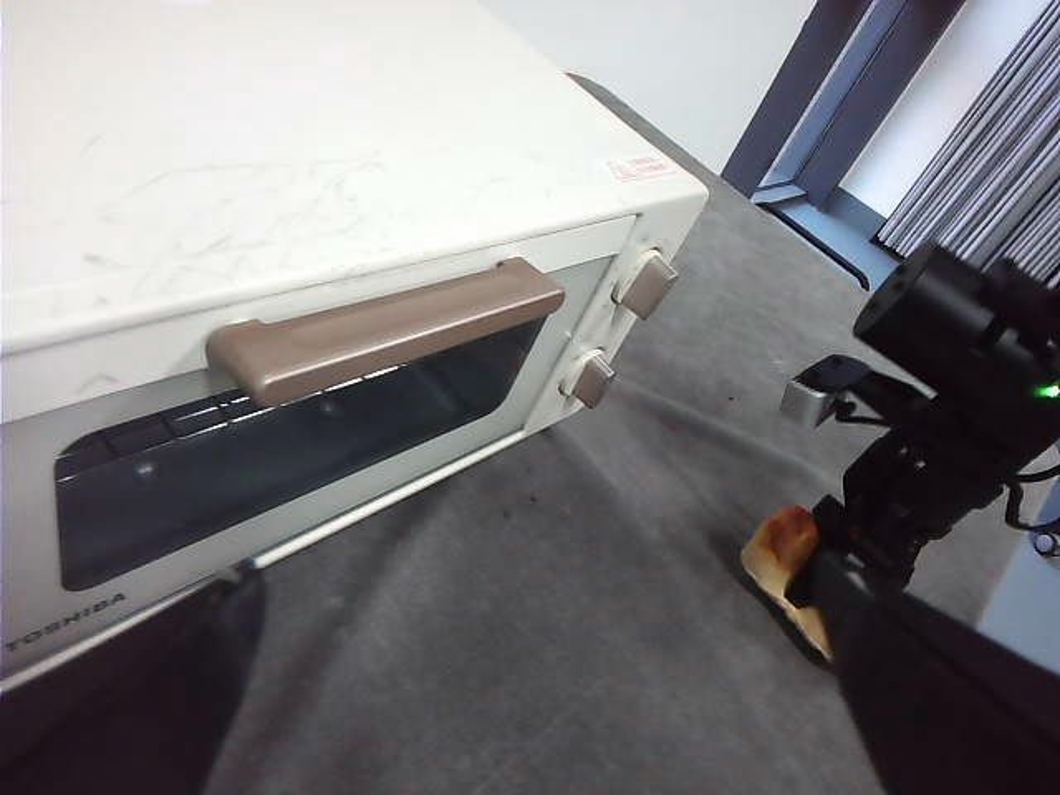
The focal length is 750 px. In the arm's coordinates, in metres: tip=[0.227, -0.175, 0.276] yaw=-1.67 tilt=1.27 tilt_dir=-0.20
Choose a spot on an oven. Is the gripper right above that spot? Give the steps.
Oven: pixel (300, 184)
Spot straight below the gripper: below the picture
Error right in the picture: about -0.077 m
Error up in the picture: about 0.172 m
Picture right, in the arm's axes = (cos(yaw), sin(yaw)) = (cos(-1.67), sin(-1.67)) = (-0.099, -0.995)
Picture up, in the arm's axes = (-sin(yaw), cos(yaw)) = (0.995, -0.099)
Move = error right * picture right + error up * picture up = -0.077 * (-0.099, -0.995) + 0.172 * (0.995, -0.099) = (0.179, 0.060) m
Target = tip + move = (0.227, -0.175) + (0.179, 0.060) = (0.406, -0.115) m
Distance to move = sqrt(0.179^2 + 0.060^2) = 0.189 m
Lined up (within 0.02 m)? 0.189 >= 0.02, so no
